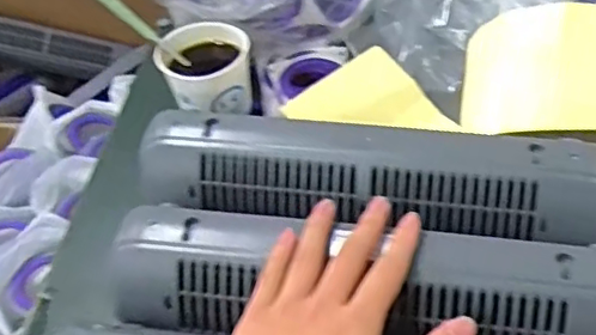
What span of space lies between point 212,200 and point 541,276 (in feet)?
0.747

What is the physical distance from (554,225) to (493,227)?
0.038 m

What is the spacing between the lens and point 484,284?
0.371 meters

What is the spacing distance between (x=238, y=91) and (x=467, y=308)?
26.7 centimetres

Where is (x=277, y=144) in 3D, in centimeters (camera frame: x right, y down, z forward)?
(-1.3, -1.6, 47.3)

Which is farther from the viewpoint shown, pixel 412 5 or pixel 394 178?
pixel 412 5

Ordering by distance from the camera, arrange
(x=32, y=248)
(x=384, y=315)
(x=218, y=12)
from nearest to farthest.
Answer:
(x=384, y=315) → (x=218, y=12) → (x=32, y=248)

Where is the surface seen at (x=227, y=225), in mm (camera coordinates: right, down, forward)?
(-42, 36, 436)

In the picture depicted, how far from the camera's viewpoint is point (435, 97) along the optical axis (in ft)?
1.888

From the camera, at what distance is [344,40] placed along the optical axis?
66.4 cm

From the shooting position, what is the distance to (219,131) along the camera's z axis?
480 millimetres

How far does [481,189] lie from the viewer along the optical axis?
432mm

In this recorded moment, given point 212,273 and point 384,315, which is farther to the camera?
point 212,273

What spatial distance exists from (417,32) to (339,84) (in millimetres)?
91

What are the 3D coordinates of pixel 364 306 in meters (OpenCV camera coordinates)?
(0.034, 0.070, 0.345)

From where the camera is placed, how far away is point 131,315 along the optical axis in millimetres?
429

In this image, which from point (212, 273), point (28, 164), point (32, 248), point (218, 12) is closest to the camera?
point (212, 273)

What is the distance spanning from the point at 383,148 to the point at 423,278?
4.09 inches

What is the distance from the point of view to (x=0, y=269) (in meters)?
0.652

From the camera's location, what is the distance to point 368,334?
332 millimetres

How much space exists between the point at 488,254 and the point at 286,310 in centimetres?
11.9

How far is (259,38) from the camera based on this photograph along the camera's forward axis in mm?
628

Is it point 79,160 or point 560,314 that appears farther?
point 79,160
